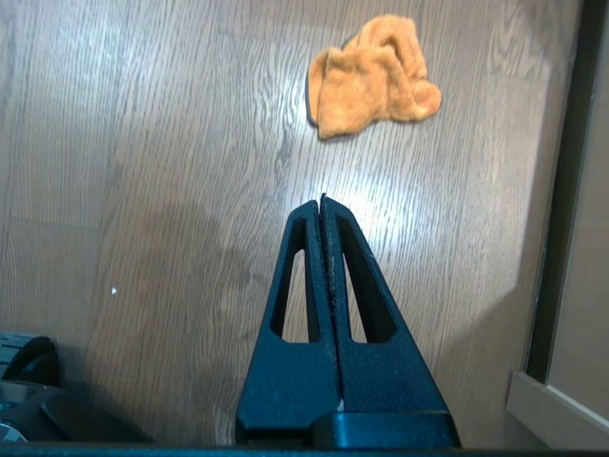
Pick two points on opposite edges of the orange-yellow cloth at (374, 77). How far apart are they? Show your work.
True span ≈ 17.3 cm
Opposite edges: (308, 103), (423, 59)
Span in pixels = sqrt((423 - 308)^2 + (103 - 59)^2) = 123 px
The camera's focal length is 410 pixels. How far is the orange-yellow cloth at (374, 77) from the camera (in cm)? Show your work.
Distance = focal length * true span / span in pixels = 410 * 17.3 / 123 = 57.7 cm
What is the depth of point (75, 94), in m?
0.575
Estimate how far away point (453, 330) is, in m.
0.578
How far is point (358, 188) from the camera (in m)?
0.579
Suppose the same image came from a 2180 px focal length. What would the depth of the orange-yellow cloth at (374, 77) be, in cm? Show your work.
Distance = focal length * true span / span in pixels = 2180 * 17.3 / 123 = 306.6 cm
